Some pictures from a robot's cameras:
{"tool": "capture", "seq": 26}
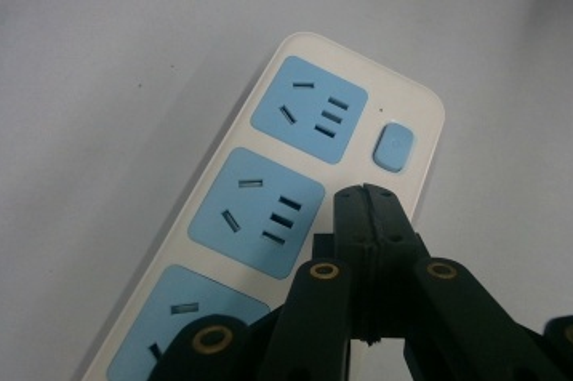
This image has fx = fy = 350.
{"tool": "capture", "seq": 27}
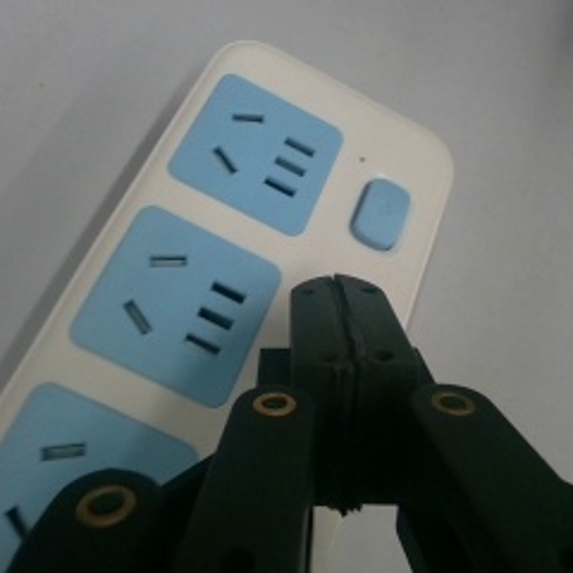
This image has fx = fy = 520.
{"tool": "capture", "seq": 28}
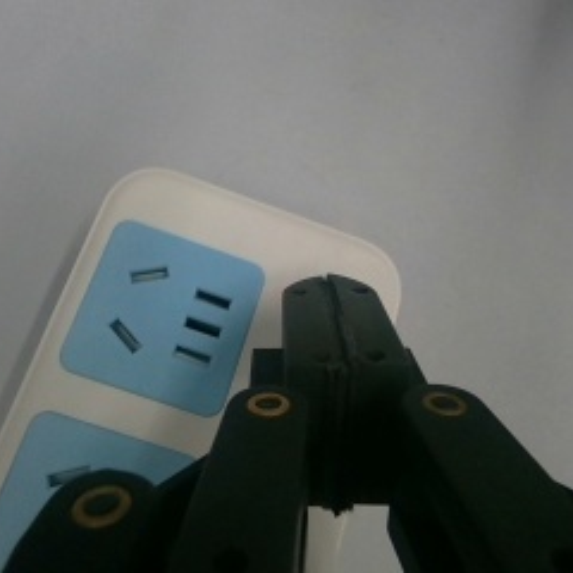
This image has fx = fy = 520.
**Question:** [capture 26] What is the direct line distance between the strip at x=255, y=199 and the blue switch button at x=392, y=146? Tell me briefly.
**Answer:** About 5.3 cm, straight-line.

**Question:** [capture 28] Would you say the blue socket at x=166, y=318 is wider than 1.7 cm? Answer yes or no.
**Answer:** Yes.

